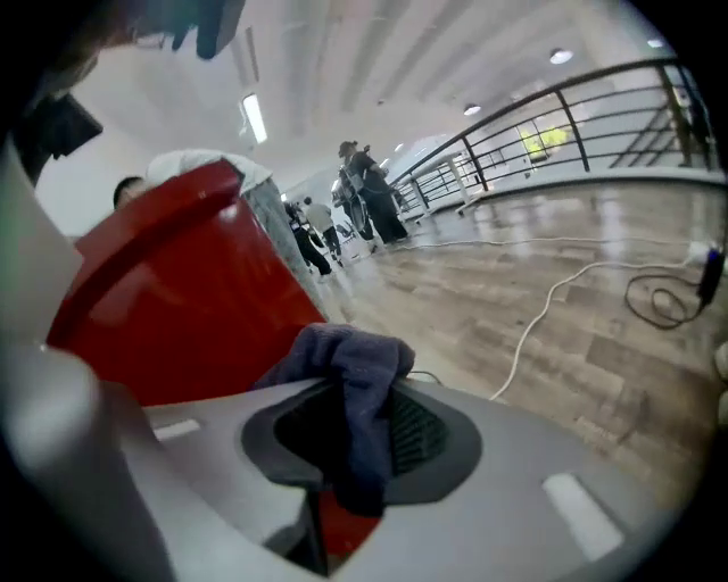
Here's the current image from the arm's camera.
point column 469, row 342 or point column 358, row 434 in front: Point column 358, row 434
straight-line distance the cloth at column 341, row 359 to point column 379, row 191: 2.316 m
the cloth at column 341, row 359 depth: 0.095 m
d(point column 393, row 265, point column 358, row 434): 1.584 m
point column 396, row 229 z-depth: 2.318 m
